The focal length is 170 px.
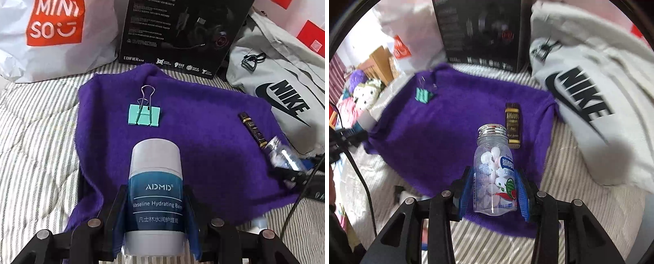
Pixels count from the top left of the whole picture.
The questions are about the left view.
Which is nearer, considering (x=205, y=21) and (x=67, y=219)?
(x=67, y=219)

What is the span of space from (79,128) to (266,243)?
19.1cm

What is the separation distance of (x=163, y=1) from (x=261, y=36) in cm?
19.0

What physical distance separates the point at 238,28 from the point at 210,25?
5.8 cm

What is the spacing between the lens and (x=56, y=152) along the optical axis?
0.186 meters

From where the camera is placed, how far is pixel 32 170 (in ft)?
0.534

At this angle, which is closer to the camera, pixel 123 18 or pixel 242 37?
pixel 123 18

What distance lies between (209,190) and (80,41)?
26.7 centimetres

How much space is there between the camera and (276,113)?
0.315m

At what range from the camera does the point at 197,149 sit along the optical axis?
9.27 inches

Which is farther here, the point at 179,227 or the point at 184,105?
the point at 184,105

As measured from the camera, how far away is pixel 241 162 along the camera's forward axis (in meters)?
0.244

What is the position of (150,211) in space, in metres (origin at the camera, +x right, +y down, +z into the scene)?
(-0.006, 0.042, 0.084)

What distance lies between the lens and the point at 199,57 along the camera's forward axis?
32.5 cm

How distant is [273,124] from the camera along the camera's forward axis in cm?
29.0

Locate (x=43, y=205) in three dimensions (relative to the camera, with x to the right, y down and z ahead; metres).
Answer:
(-0.130, 0.078, 0.145)

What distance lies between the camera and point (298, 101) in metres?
0.273
